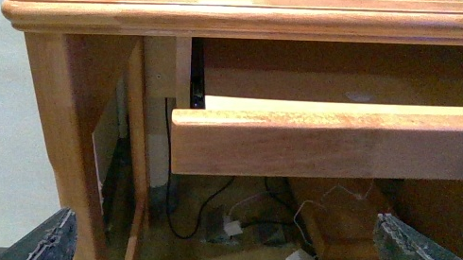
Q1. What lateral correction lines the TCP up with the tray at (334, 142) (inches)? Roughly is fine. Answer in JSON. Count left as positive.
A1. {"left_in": -3}

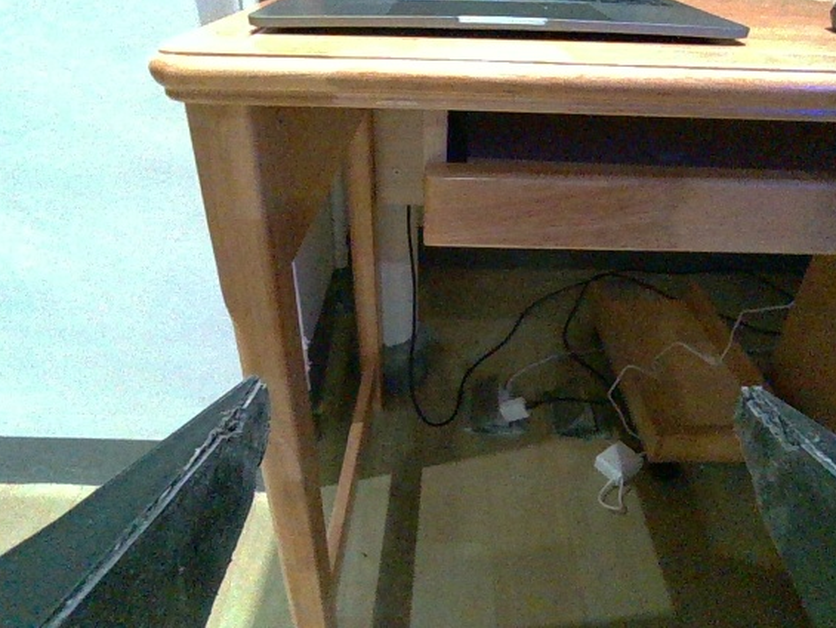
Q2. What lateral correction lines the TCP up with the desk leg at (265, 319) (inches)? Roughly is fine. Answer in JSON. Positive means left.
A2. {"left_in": 5}

